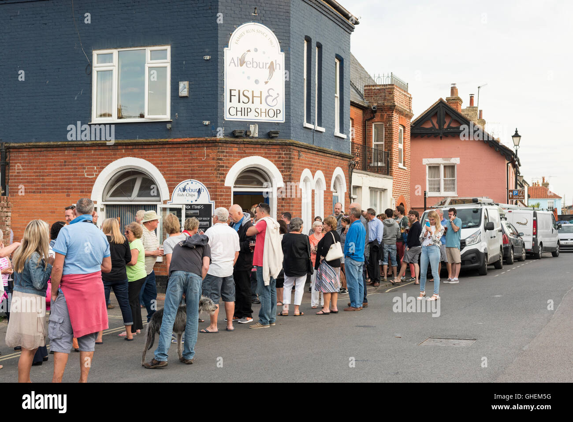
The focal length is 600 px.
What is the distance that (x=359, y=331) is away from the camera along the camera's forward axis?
9.66 meters

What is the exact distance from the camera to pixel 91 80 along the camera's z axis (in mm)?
15672

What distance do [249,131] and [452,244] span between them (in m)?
6.29

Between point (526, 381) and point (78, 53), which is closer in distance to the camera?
point (526, 381)

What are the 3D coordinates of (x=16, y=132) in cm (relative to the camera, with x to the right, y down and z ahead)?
(-731, -212, 1619)

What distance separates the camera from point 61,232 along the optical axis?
6.35 meters

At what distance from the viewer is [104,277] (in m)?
9.16

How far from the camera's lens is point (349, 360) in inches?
297

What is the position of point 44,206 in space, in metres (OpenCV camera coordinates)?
(-6.44, -0.12, 15.91)

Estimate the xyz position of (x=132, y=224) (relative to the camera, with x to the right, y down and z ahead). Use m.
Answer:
(-2.52, 0.22, 9.80)

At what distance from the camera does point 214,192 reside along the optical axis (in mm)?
14672

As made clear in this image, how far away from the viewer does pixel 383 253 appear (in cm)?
1638

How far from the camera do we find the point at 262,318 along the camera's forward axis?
1029 centimetres

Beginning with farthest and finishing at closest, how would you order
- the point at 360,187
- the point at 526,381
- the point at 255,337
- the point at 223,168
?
the point at 360,187 > the point at 223,168 > the point at 255,337 > the point at 526,381

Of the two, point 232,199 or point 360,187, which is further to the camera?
point 360,187

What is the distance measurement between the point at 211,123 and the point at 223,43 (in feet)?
6.55

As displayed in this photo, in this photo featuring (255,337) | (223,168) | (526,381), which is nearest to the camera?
(526,381)

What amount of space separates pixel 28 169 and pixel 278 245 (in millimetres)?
8919

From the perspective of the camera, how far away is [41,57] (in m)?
16.0

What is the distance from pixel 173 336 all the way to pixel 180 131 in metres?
6.71

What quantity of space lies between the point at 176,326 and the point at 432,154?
3296cm

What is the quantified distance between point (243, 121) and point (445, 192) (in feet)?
82.3
